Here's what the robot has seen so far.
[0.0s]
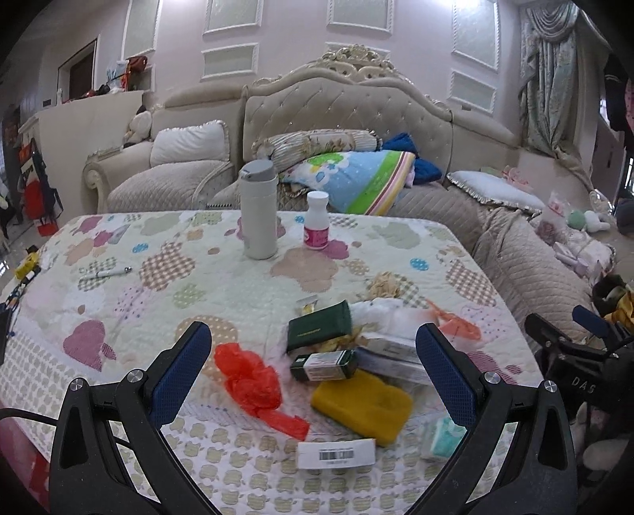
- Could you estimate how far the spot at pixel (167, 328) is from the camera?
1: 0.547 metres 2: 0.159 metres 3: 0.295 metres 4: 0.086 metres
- 3: 0.295 metres
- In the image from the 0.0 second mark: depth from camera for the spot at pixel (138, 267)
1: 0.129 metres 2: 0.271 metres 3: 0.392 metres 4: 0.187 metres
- 3: 0.392 metres
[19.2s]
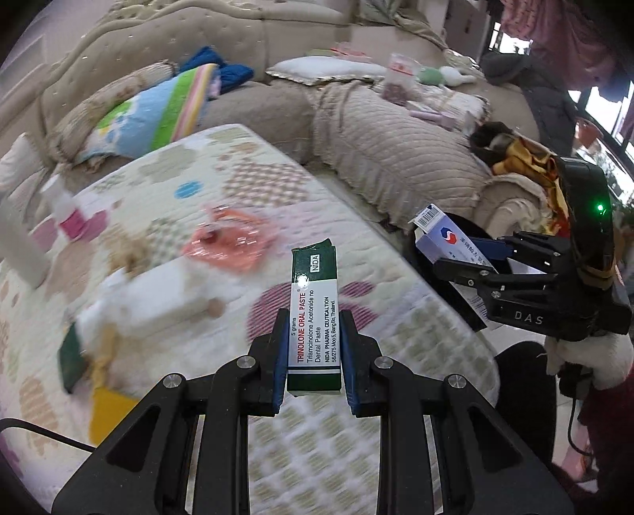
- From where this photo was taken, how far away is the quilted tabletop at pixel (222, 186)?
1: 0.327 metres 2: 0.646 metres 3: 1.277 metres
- 1: 0.327 metres
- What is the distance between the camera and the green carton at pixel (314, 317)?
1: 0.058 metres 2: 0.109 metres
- 2: 0.109 metres
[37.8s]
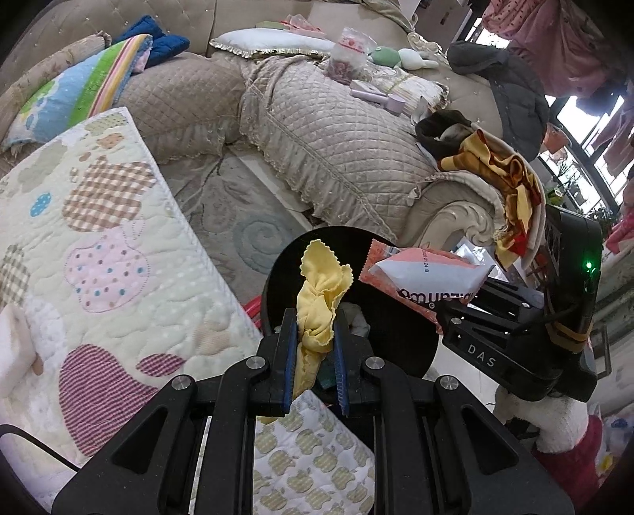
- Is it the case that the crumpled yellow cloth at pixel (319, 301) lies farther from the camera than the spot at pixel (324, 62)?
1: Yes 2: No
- 2: No
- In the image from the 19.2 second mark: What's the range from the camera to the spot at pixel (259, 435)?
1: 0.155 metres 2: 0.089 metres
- 1: 0.155 metres
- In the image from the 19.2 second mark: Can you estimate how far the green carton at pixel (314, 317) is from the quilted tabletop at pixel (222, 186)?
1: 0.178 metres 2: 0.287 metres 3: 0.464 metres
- 2: 0.287 metres
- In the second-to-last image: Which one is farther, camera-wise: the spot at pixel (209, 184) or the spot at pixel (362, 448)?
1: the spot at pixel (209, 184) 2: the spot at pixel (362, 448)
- 1: the spot at pixel (209, 184)
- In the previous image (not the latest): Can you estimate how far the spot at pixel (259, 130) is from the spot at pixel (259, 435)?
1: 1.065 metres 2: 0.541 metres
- 1: 1.065 metres
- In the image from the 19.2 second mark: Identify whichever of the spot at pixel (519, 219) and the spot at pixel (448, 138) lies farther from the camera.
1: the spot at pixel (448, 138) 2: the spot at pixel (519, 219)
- 1: the spot at pixel (448, 138)
